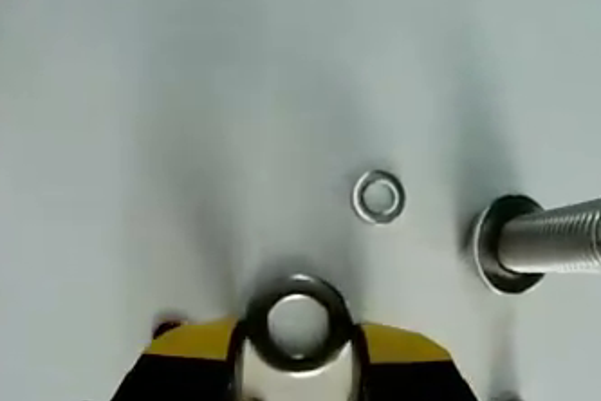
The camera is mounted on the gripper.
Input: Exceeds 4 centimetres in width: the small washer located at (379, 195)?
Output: nope
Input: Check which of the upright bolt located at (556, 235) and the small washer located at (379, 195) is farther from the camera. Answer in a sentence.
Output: Of the upright bolt located at (556, 235) and the small washer located at (379, 195), the more remote from the camera is the small washer.
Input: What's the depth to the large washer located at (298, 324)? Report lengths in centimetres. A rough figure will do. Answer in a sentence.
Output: The depth of the large washer located at (298, 324) is 12 centimetres.
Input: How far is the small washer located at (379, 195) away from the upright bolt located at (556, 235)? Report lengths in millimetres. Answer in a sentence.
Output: As the crow flies, the small washer located at (379, 195) to the upright bolt located at (556, 235) is 66 millimetres.
